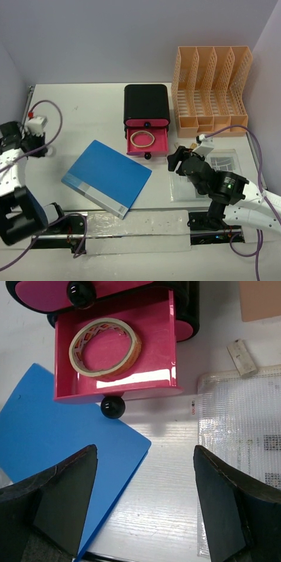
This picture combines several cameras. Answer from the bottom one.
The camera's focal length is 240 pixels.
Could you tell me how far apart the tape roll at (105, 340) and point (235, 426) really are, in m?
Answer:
0.208 meters
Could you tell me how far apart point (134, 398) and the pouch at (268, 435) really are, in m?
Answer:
0.170 meters
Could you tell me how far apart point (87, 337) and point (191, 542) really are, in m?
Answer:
0.304 meters
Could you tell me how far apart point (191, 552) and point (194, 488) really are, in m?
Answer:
0.078 meters
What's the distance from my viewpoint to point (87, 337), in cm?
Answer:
33.2 centimeters
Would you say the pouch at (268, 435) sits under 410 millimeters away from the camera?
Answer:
yes
